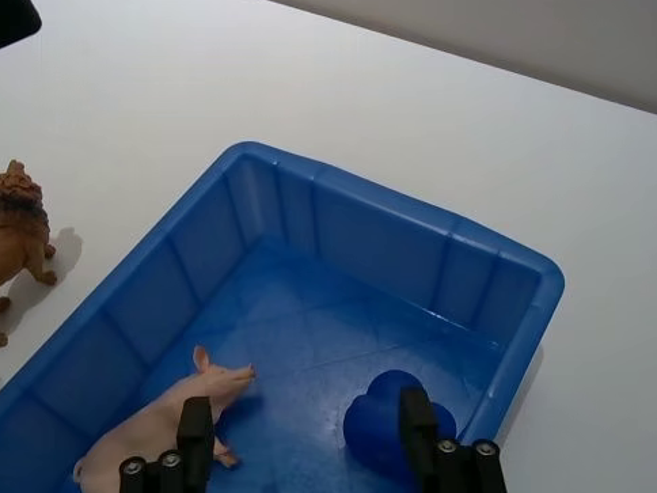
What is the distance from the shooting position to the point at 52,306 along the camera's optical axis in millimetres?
321

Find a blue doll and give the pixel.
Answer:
[394, 418]

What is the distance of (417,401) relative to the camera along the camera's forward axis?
6.41 inches

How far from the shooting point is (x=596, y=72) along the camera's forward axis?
1.345 ft

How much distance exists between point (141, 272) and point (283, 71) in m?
0.25

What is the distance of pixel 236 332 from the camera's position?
0.30 meters

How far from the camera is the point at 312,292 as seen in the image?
0.31 metres

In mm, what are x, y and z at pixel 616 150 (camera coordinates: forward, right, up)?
(375, 193, 64)

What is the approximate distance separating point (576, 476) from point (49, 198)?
36.7 centimetres

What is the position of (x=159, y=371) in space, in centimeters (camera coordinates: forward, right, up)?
(28.7, -9.3, -6.9)

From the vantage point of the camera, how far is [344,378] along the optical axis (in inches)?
11.16

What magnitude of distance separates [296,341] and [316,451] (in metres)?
0.06

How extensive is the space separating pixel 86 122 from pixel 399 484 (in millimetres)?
349

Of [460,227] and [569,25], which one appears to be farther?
[569,25]

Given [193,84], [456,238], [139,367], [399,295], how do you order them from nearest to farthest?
[456,238] < [139,367] < [399,295] < [193,84]

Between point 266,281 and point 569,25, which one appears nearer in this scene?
point 266,281

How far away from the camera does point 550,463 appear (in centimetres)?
25.9

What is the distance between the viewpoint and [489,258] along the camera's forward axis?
0.25 meters
